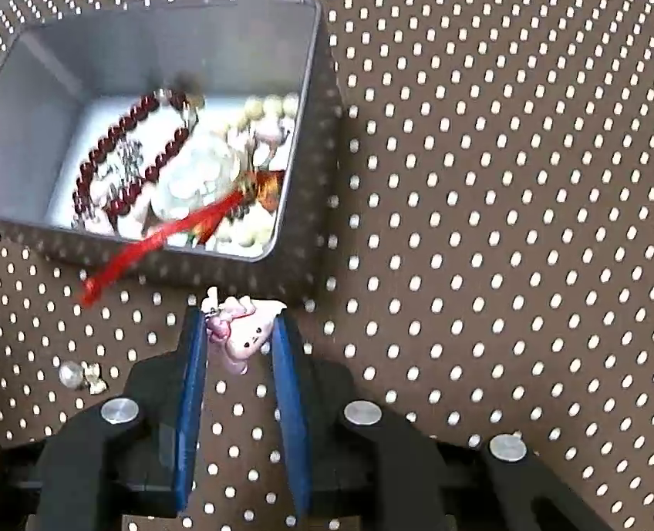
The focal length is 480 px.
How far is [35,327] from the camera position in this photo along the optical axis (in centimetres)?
19.4

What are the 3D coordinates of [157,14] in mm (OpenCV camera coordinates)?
(-63, -96, 156)

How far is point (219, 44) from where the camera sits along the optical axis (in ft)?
0.567

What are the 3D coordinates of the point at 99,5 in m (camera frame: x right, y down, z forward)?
(-0.141, -0.165, 0.244)

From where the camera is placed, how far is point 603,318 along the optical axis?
0.546 feet

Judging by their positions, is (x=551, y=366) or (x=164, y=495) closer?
(x=164, y=495)

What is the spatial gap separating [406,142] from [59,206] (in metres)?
0.166

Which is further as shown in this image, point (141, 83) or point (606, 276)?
point (141, 83)

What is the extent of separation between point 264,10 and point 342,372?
4.97 inches

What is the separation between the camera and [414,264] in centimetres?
18.2

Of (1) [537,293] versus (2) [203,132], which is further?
(2) [203,132]

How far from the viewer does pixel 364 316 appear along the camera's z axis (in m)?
0.180

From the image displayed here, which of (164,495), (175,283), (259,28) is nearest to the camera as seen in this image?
(164,495)

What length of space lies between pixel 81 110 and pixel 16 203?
6.5 centimetres

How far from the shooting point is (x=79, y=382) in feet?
0.597

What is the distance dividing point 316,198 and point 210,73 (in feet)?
0.263

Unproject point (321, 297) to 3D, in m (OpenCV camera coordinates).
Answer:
(-0.002, 0.012, 0.183)

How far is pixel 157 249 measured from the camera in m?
0.134

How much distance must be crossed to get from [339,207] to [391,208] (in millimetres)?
21

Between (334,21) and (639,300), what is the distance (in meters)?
0.192

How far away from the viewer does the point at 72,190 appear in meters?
0.205

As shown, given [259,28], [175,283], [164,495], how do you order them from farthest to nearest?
[175,283] → [259,28] → [164,495]

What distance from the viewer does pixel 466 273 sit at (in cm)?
17.9
